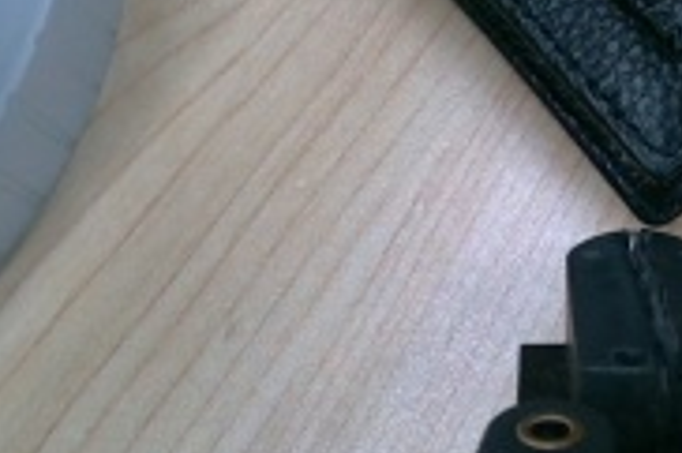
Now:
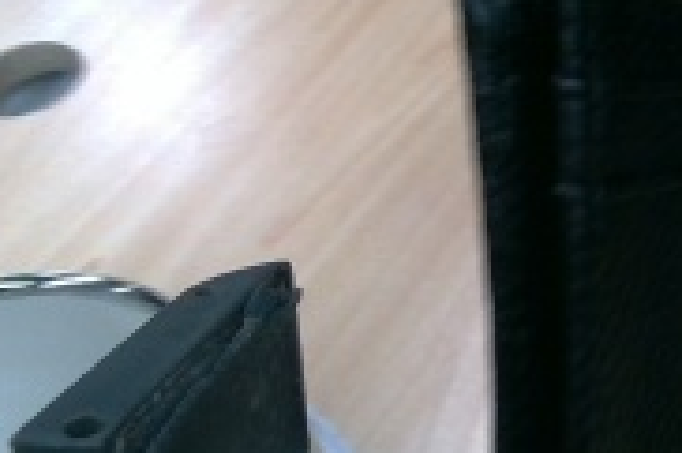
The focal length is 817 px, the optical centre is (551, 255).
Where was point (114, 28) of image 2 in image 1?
out of view
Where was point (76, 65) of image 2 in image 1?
out of view
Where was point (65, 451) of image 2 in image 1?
on the gripper
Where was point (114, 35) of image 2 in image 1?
out of view
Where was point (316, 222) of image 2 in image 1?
out of view
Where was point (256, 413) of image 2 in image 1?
on the gripper
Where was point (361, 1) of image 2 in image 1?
out of view
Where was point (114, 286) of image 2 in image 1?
out of view
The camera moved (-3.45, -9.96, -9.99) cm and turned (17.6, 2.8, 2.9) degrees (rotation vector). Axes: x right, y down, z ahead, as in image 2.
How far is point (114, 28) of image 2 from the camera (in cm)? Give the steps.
In image 1: out of view, so can't triangulate
Depth ≈ 38.3 cm
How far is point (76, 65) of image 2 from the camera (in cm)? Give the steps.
In image 1: out of view, so can't triangulate
Depth ≈ 36.8 cm
